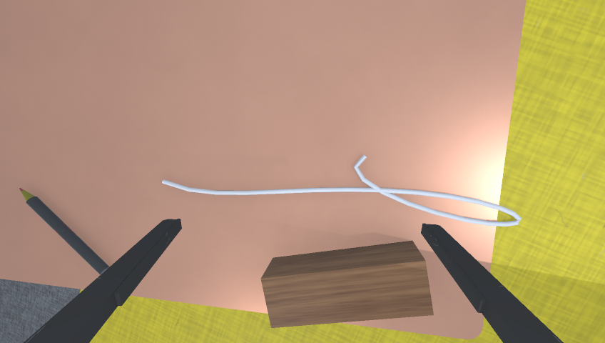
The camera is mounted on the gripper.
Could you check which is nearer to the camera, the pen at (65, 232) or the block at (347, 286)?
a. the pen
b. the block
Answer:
b
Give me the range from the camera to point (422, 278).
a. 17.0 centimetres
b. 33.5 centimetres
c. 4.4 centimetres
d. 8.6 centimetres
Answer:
a
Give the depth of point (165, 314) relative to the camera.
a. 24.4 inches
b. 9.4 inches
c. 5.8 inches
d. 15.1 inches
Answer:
b
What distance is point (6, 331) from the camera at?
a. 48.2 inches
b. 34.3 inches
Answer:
a
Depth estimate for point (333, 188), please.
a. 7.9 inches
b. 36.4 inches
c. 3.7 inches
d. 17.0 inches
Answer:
a
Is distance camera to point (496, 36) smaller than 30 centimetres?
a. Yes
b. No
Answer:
a
